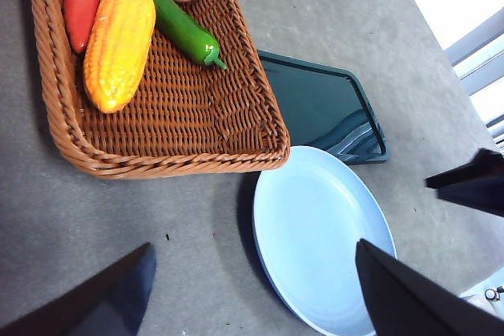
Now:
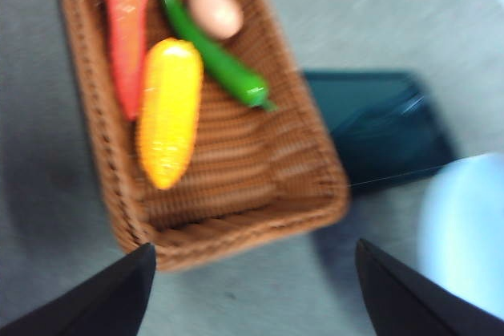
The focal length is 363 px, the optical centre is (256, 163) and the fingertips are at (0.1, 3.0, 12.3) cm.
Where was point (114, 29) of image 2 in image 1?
out of view
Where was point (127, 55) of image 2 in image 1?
out of view
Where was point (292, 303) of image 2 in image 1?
[231, 252]
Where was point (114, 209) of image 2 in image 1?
[56, 111]
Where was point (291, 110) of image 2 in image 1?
[241, 70]
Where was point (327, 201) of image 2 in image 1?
[272, 151]
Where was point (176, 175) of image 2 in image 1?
[123, 99]
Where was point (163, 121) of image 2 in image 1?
[113, 45]
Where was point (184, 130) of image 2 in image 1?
[134, 57]
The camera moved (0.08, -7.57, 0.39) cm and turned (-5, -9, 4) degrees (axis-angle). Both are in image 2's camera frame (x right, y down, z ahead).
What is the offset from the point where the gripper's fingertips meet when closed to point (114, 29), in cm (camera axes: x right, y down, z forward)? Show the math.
In image 1: out of view, so can't triangulate
Estimated depth: about 30.9 cm
Right of the camera = (x - centre x) * depth / focal length = (114 - 256) * 30.9 / 363 = -12.1 cm
Down from the camera = (y - centre y) * depth / focal length = (29 - 163) * 30.9 / 363 = -11.4 cm
From the fingertips = (right, down, depth) - fingertips = (-12.1, -11.4, 30.9) - (0.1, 3.0, 12.3) = (-12.2, -14.4, 18.6) cm
Would the fingertips close on that exact spot? no
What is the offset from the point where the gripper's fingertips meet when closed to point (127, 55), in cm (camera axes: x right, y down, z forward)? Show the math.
In image 1: out of view, so can't triangulate
Estimated depth: about 31.1 cm
Right of the camera = (x - centre x) * depth / focal length = (127 - 256) * 31.1 / 363 = -11.1 cm
Down from the camera = (y - centre y) * depth / focal length = (55 - 163) * 31.1 / 363 = -9.3 cm
From the fingertips = (right, down, depth) - fingertips = (-11.1, -9.3, 31.1) - (0.1, 3.0, 12.3) = (-11.2, -12.3, 18.8) cm
Would the fingertips close on that exact spot? no
